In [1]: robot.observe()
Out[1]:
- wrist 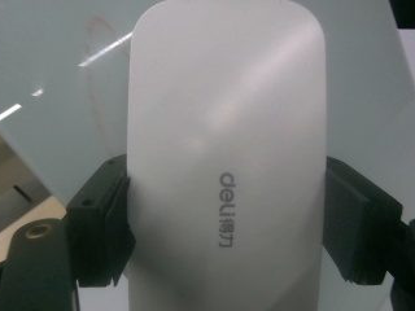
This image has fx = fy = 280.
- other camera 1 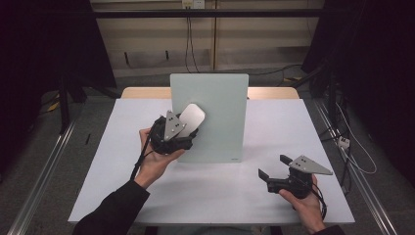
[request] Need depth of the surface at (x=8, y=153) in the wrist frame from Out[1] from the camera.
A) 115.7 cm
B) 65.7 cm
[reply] A) 115.7 cm
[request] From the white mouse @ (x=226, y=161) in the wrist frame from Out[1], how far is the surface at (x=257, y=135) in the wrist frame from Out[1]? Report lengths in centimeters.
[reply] 1.2 cm
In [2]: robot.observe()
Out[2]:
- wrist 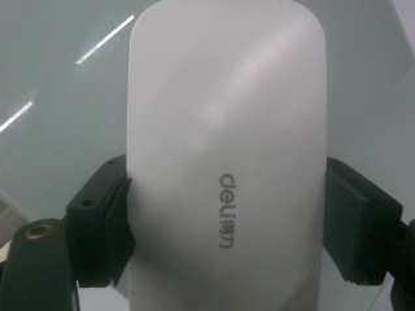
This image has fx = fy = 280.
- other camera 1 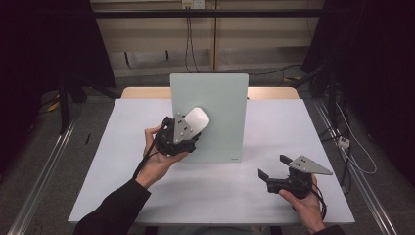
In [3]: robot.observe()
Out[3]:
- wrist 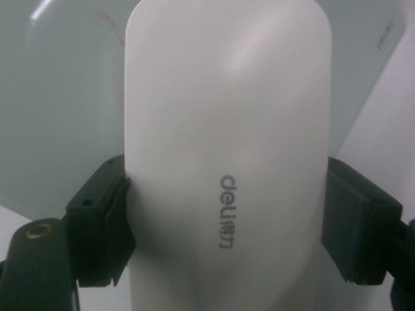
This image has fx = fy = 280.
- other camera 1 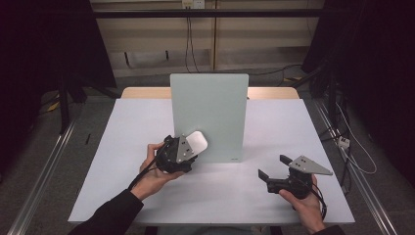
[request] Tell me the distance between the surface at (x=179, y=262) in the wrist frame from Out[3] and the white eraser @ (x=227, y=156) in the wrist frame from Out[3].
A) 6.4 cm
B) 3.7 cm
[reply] B) 3.7 cm
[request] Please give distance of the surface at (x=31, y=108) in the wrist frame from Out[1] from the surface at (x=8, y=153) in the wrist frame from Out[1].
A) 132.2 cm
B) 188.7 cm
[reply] A) 132.2 cm
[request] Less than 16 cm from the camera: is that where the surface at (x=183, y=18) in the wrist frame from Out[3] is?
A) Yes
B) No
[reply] A) Yes
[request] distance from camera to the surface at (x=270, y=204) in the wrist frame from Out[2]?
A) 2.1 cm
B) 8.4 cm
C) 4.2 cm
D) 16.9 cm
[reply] B) 8.4 cm
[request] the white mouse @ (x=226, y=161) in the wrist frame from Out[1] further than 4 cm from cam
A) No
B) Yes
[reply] B) Yes
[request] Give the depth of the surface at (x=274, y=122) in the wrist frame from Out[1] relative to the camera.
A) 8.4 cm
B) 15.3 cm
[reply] A) 8.4 cm
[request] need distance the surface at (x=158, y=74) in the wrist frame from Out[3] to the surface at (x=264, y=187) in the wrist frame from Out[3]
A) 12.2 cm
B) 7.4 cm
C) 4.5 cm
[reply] C) 4.5 cm
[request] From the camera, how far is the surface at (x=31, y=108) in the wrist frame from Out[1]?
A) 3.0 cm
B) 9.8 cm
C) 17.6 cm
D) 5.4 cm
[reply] B) 9.8 cm
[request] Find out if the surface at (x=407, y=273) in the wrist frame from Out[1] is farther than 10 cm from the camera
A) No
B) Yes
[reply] A) No
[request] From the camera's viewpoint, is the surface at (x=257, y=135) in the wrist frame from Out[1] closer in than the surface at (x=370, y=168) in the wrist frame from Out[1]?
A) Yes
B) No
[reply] A) Yes
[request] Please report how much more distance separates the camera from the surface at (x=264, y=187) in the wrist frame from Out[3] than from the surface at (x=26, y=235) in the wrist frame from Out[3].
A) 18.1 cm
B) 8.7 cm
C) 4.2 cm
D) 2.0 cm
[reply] D) 2.0 cm
